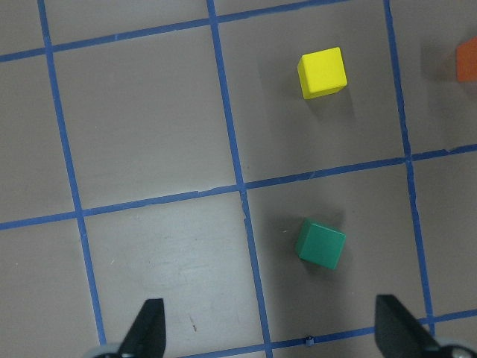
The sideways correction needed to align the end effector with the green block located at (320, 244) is 8.9 centimetres right.
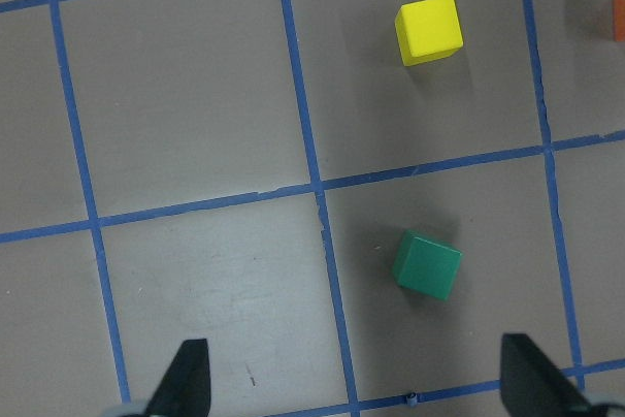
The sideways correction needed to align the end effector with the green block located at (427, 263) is 9.2 centimetres right.
